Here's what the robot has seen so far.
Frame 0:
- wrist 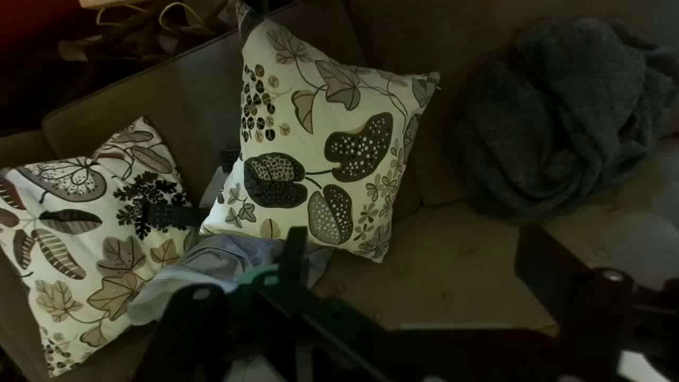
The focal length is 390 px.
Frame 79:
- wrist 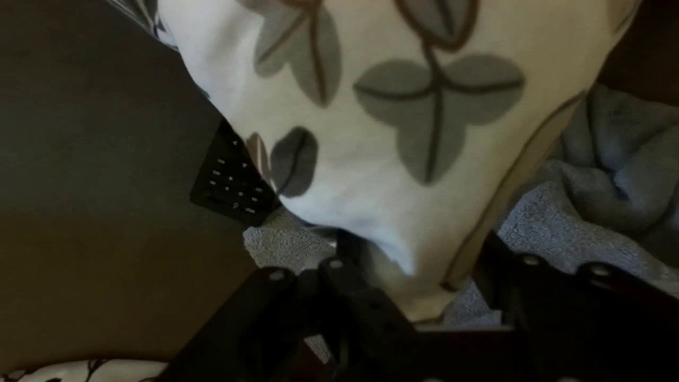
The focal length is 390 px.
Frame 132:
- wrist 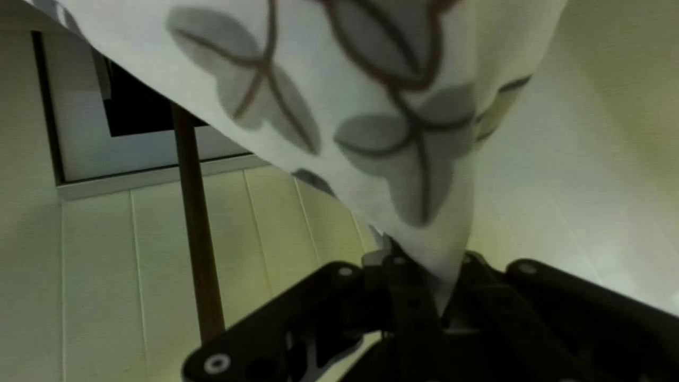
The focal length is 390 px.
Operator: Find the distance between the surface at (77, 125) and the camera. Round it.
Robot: 60 cm, roughly.
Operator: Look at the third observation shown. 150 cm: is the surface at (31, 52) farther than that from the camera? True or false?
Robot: False
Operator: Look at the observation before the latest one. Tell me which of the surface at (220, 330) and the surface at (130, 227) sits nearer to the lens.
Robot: Going with the surface at (220, 330).
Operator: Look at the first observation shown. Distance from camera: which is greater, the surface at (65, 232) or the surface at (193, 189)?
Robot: I think the surface at (193, 189).
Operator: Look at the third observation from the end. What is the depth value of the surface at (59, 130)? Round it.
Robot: 95 cm, roughly.
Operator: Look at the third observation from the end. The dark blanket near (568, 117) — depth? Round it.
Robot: Maybe 73 cm.
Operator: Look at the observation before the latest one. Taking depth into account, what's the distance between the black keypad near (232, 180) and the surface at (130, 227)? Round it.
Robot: 10 cm
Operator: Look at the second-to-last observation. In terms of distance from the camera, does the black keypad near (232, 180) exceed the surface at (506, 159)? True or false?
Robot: True
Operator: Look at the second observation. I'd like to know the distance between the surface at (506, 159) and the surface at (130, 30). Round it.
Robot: I'd say 31 cm.
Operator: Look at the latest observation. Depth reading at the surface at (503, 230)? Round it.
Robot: 59 cm, roughly.
